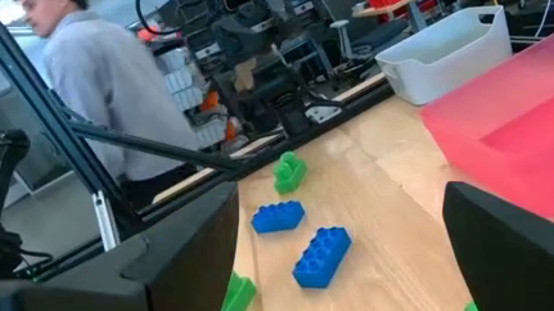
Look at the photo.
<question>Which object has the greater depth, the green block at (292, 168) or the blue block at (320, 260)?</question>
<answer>the green block</answer>
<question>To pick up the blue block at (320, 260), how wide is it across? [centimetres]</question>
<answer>3.3 cm</answer>
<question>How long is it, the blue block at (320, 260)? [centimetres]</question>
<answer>6.5 cm</answer>
